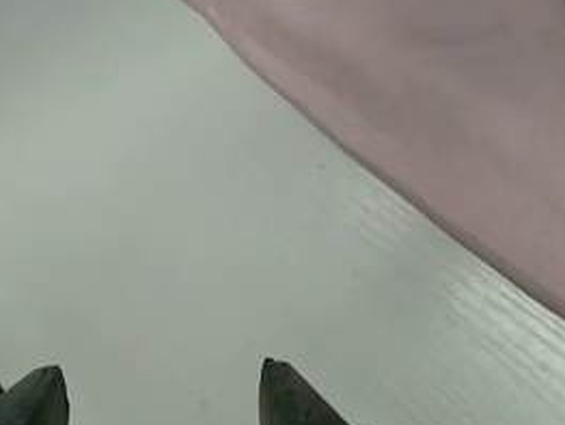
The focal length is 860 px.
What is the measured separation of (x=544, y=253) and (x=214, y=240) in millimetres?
147

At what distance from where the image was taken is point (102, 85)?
466 mm

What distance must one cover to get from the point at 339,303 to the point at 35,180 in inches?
7.90

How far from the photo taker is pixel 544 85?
1.142 ft

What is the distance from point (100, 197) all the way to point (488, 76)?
200 millimetres

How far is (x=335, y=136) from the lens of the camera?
15.19 inches

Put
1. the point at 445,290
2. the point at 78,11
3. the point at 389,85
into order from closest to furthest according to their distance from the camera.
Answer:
the point at 445,290
the point at 389,85
the point at 78,11

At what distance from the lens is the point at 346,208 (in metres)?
0.373

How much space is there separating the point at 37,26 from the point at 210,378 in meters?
0.257

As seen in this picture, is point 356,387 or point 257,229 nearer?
point 356,387

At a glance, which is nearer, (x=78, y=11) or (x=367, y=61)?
(x=367, y=61)

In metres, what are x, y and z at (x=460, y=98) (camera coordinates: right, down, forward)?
(0.072, -0.046, 0.362)

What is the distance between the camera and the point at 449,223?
0.348m

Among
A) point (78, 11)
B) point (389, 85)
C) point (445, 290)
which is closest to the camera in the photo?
point (445, 290)

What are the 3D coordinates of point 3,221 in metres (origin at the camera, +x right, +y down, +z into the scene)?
(-0.157, 0.005, 0.465)

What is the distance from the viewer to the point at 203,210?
40.6cm

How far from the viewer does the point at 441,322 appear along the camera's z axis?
336 mm

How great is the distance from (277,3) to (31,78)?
0.535ft

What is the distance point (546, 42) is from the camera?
35.4cm

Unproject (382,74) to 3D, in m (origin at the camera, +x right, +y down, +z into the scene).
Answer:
(0.043, -0.060, 0.383)

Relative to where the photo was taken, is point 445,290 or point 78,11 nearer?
point 445,290

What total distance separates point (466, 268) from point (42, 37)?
11.71 inches

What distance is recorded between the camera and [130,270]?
16.27 inches
